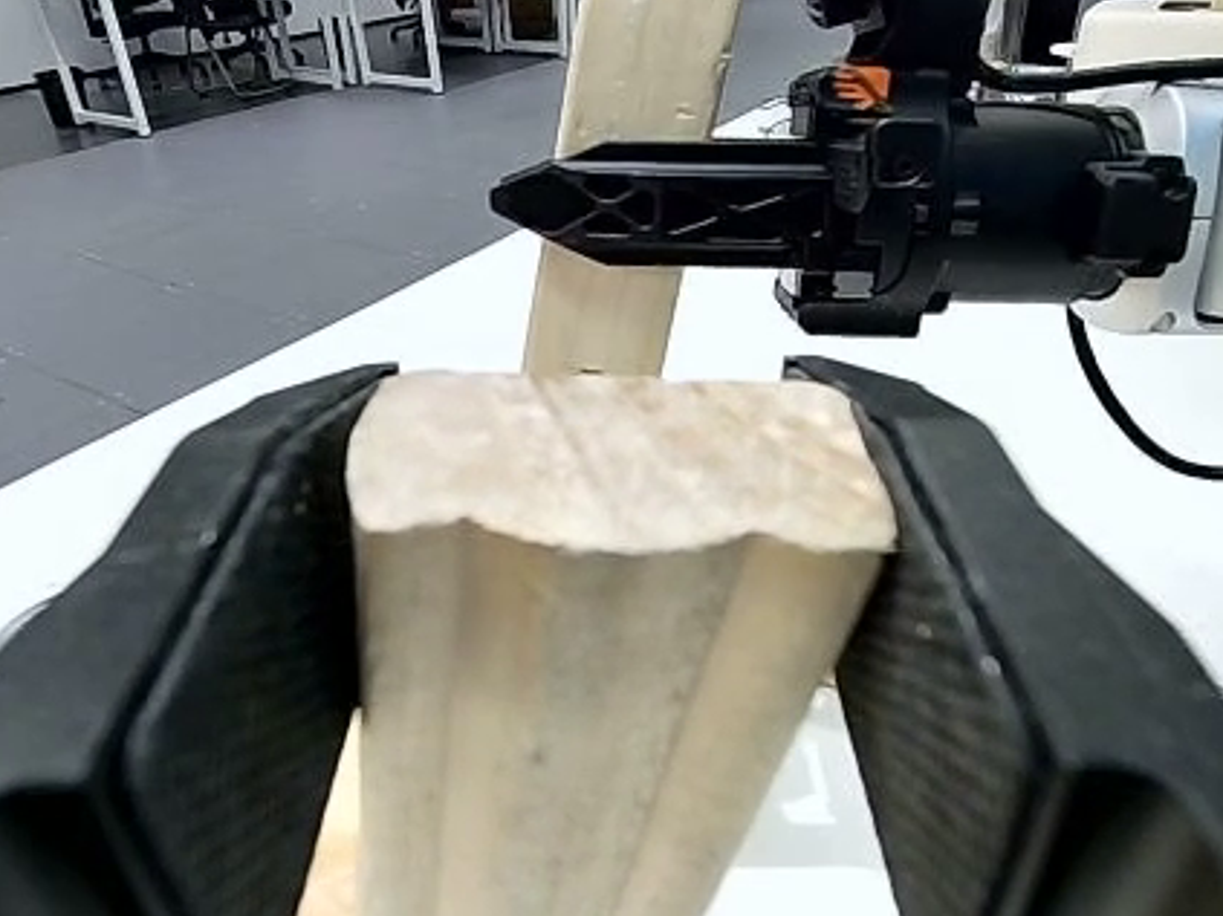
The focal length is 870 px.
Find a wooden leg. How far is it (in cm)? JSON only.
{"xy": [614, 570], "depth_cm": 6.5}
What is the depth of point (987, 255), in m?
0.211
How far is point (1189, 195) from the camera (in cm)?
20.1
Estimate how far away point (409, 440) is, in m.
0.073
